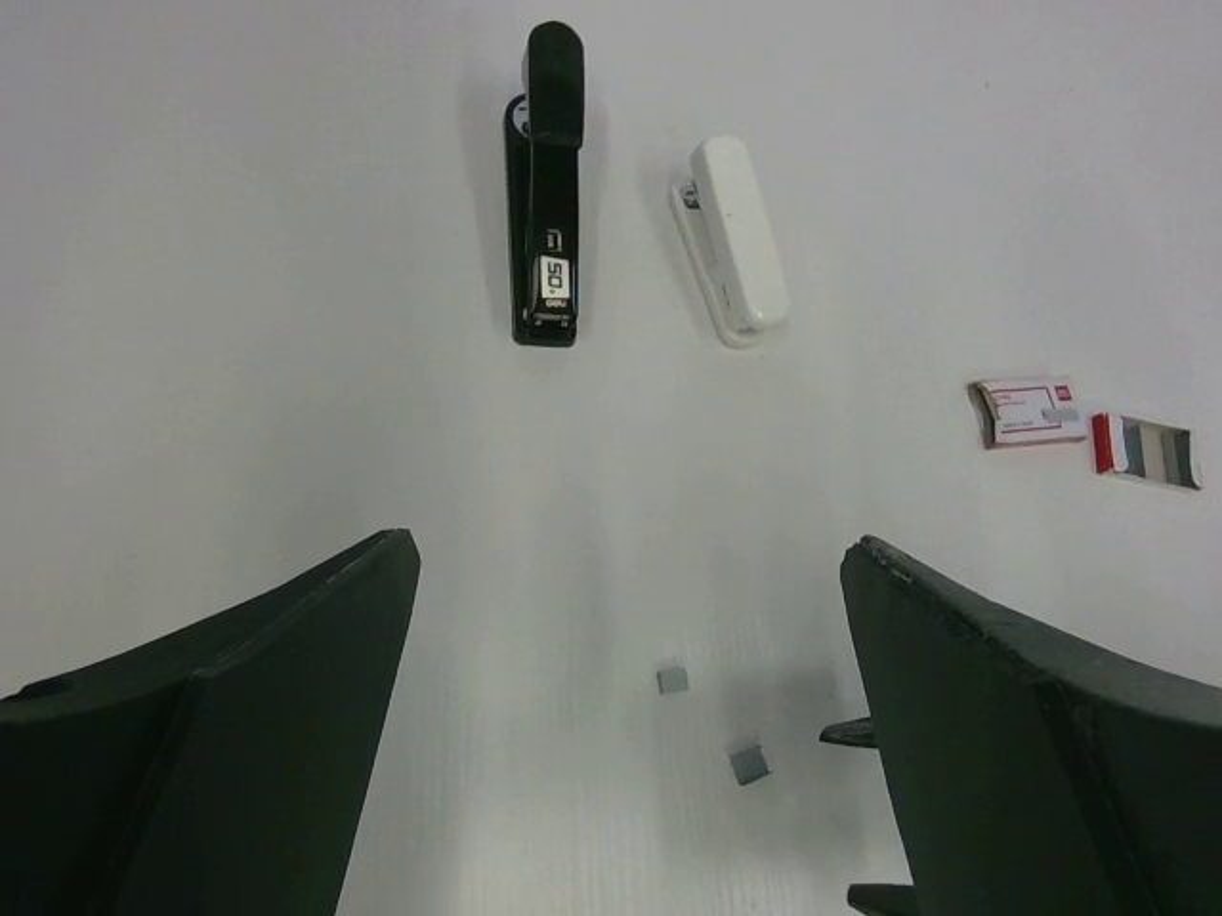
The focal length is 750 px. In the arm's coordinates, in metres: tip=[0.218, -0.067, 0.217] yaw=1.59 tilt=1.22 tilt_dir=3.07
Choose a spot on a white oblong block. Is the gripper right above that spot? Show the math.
White oblong block: pixel (736, 239)
Where the gripper would land: (512, 647)
Gap right in the picture ≈ 0.095 m
Gap up in the picture ≈ 0.198 m
Picture right, in the arm's axes = (cos(yaw), sin(yaw)) = (cos(1.59), sin(1.59)) = (-0.019, 1.000)
Picture up, in the arm's axes = (-sin(yaw), cos(yaw)) = (-1.000, -0.019)
Move = gap right × picture right + gap up × picture up = 0.095 × (-0.019, 1.000) + 0.198 × (-1.000, -0.019) = (-0.200, 0.091) m
Goal = tip + move = (0.218, -0.067) + (-0.200, 0.091) = (0.018, 0.024) m
Distance to move = √((-0.200)² + 0.091²) = 0.220 m
Lined up (within 0.02 m)? 0.220 ≥ 0.02, so no
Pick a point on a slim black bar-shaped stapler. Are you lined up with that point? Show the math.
Slim black bar-shaped stapler: pixel (547, 191)
Where the gripper would land: (512, 647)
Gap right in the picture ≈ -0.002 m
Gap up in the picture ≈ 0.206 m
Picture right, in the arm's axes = (cos(yaw), sin(yaw)) = (cos(1.59), sin(1.59)) = (-0.019, 1.000)
Picture up, in the arm's axes = (-sin(yaw), cos(yaw)) = (-1.000, -0.019)
Move = gap right × picture right + gap up × picture up = -0.002 × (-0.019, 1.000) + 0.206 × (-1.000, -0.019) = (-0.206, -0.006) m
Goal = tip + move = (0.218, -0.067) + (-0.206, -0.006) = (0.012, -0.073) m
Distance to move = √((-0.206)² + (-0.006)²) = 0.206 m
Lined up (within 0.02 m)? 0.206 ≥ 0.02, so no
